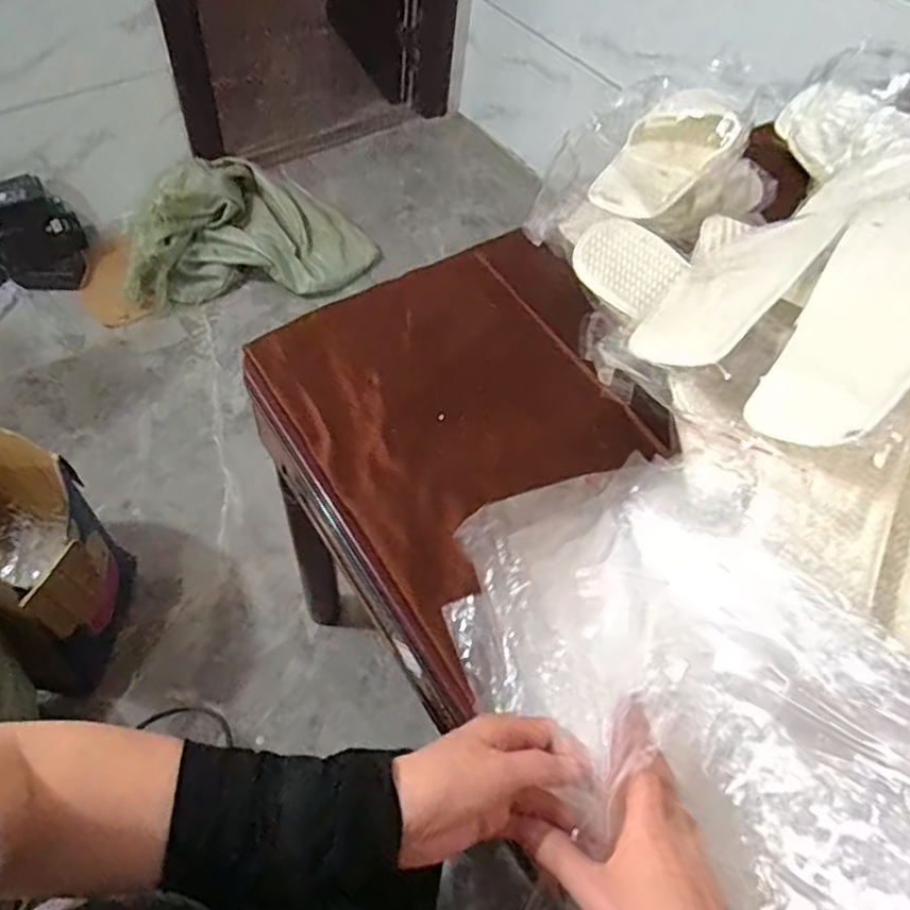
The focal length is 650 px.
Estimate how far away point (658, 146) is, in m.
0.699
